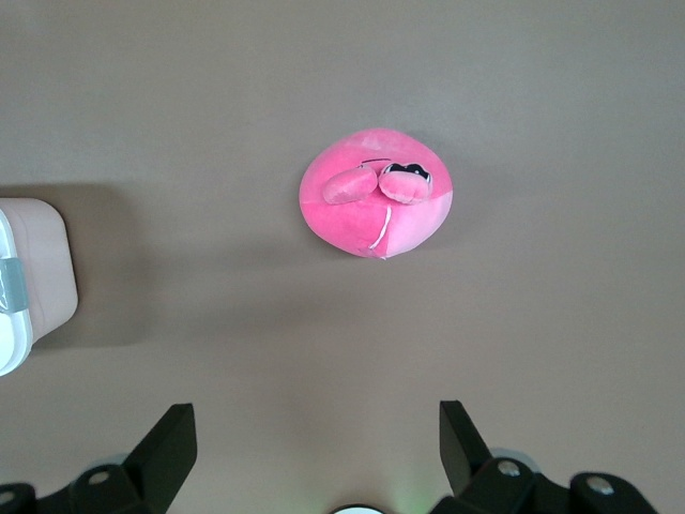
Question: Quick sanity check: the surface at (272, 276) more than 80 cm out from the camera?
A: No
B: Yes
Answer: A

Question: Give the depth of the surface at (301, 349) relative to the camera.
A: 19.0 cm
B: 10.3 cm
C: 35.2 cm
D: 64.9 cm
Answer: D

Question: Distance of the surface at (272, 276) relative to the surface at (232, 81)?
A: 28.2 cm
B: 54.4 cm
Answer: A

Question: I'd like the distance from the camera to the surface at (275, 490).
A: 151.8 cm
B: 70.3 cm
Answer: B

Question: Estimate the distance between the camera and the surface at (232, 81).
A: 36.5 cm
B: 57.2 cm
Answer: B

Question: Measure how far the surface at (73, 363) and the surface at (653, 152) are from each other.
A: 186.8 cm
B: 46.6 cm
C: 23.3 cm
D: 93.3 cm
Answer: D

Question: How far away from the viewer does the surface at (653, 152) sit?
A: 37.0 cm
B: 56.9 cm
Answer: B

